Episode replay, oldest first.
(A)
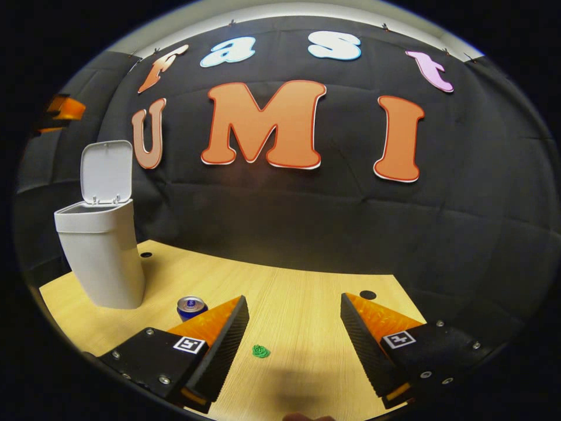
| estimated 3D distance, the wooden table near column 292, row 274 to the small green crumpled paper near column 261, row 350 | 0.307 m |
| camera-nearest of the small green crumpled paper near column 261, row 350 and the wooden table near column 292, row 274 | the small green crumpled paper |
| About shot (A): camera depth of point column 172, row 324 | 0.255 m |
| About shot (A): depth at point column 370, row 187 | 0.436 m |
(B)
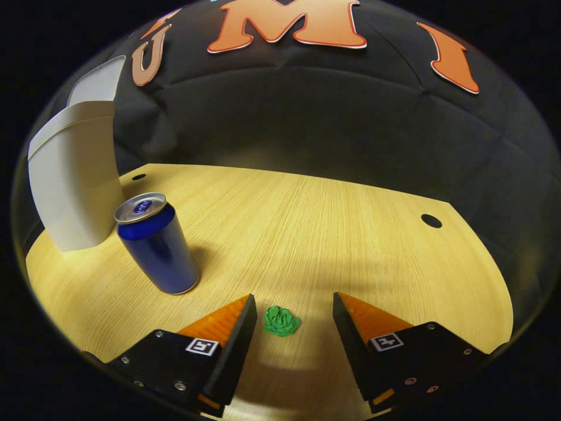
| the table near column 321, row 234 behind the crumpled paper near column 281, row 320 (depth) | 0.113 m |
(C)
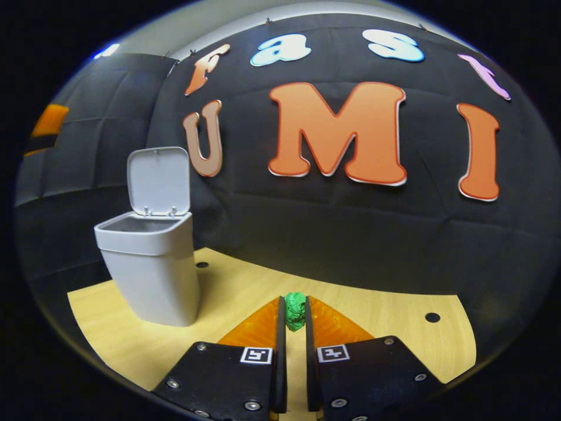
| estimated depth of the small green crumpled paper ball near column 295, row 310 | 0.118 m |
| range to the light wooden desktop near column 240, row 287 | 0.486 m |
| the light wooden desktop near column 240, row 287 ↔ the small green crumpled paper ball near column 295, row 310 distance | 0.423 m |
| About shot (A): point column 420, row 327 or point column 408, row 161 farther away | point column 408, row 161 |
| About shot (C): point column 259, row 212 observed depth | 0.551 m |
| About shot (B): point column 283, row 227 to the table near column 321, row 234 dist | 0.053 m |
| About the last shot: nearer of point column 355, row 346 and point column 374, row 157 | point column 355, row 346 |
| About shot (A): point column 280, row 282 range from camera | 0.478 m |
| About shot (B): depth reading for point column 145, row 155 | 0.516 m |
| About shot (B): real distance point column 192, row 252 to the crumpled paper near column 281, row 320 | 0.136 m |
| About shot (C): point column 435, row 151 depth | 0.284 m |
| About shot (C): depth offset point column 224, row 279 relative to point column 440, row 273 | 0.180 m |
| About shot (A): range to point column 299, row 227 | 0.507 m |
